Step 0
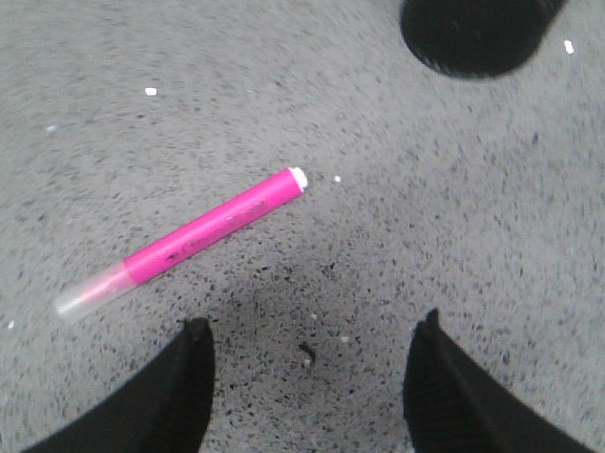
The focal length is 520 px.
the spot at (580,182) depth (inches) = 10.5
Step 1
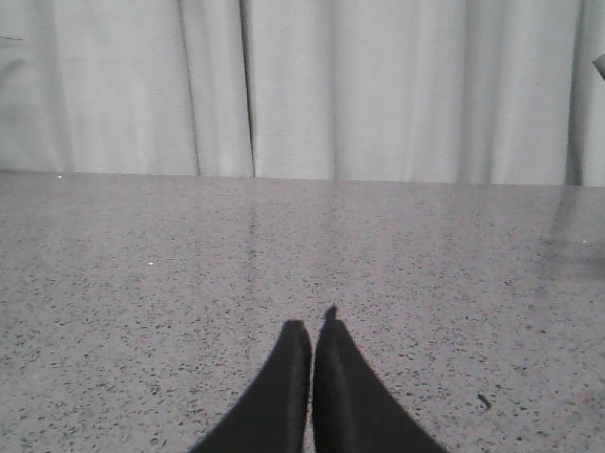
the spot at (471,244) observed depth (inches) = 18.3
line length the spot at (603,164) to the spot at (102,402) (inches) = 25.2
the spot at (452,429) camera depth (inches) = 9.7
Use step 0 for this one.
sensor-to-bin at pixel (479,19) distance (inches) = 9.8
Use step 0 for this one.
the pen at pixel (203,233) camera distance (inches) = 10.0
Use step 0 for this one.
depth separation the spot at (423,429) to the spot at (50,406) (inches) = 5.6
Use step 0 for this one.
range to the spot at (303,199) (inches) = 10.6
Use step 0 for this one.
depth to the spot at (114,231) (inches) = 10.6
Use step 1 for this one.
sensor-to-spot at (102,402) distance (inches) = 10.4
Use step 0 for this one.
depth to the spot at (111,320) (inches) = 10.1
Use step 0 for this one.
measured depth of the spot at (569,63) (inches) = 11.3
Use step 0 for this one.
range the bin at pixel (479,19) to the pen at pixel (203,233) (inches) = 6.7
